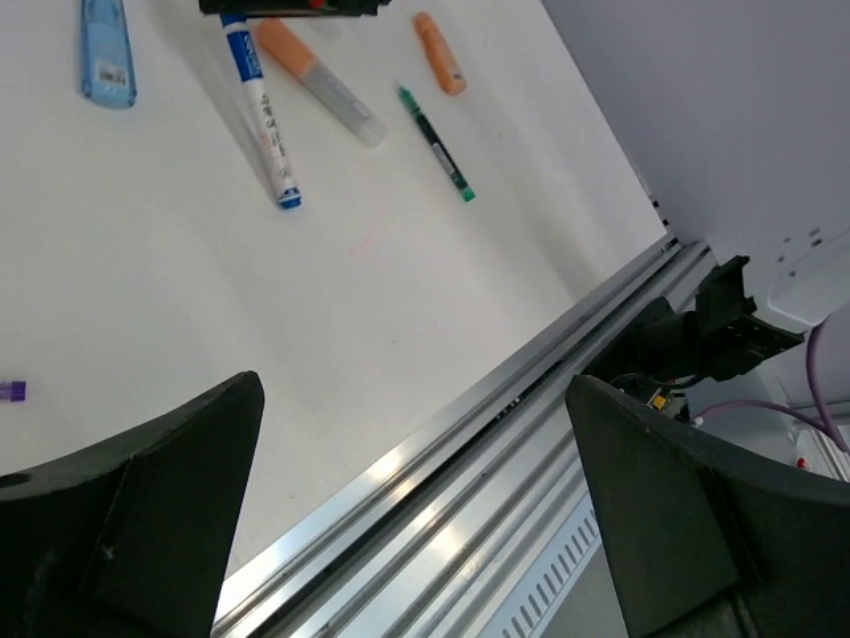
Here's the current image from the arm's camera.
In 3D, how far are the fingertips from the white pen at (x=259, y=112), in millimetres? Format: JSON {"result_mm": 262}
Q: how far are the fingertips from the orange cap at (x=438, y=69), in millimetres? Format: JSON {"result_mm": 428}
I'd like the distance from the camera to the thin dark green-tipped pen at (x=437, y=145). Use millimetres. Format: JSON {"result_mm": 454}
